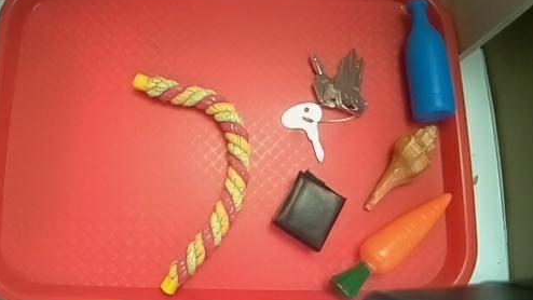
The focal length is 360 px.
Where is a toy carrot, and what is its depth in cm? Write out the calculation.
Pixel: (400, 240)
Edge pixels: (382, 228), (405, 257)
Size in the image = sqrt((405 - 382)**2 + (257 - 228)**2) = 37 px
Physical size ~ 2.9 cm
Distance = focal length * physical size / size in the image = 360 * 2.9 / 37 = 28.2 cm
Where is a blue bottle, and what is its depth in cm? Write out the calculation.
Pixel: (428, 59)
Edge pixels: (404, 63), (448, 57)
Size in the image = sqrt((448 - 404)**2 + (63 - 57)**2) = 44 px
Physical size ~ 3.6 cm
Distance = focal length * physical size / size in the image = 360 * 3.6 / 44 = 29.5 cm
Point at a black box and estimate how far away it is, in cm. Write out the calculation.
Pixel: (309, 212)
Edge pixels: (295, 237), (324, 184)
Size in the image = sqrt((324 - 295)**2 + (237 - 184)**2) = 60 px
Physical size ~ 4.7 cm
Distance = focal length * physical size / size in the image = 360 * 4.7 / 60 = 28.2 cm
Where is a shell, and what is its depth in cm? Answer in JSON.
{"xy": [405, 163], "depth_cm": 28.4}
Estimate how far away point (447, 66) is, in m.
0.291
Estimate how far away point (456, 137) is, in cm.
29.5
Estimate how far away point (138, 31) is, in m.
0.312
